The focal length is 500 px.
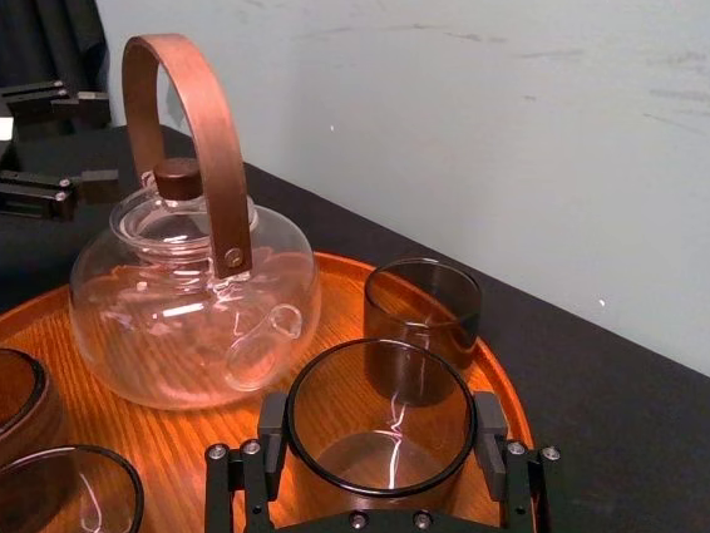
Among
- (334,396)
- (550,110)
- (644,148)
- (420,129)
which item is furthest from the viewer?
(420,129)

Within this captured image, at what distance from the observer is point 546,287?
1.279ft

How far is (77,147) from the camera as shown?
693 millimetres

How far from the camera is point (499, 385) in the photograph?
283 millimetres

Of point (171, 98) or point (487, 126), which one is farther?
point (171, 98)

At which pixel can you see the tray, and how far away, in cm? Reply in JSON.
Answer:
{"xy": [172, 453], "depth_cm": 25.4}

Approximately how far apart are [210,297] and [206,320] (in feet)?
0.037

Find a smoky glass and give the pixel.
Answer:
(381, 469)

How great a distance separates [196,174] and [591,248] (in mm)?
271

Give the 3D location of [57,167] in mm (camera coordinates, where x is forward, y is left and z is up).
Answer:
(623, 376, 125)

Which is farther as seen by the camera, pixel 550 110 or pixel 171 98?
pixel 171 98

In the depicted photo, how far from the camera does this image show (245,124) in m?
0.622

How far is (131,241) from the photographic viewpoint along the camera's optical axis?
0.257 m

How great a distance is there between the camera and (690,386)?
0.303 meters

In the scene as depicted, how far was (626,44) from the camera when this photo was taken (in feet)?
0.948

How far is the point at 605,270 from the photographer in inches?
13.74

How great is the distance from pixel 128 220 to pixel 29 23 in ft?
2.511

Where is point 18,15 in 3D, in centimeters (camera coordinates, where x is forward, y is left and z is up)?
(79.5, 54.4, 40.6)

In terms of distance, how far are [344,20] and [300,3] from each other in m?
0.064
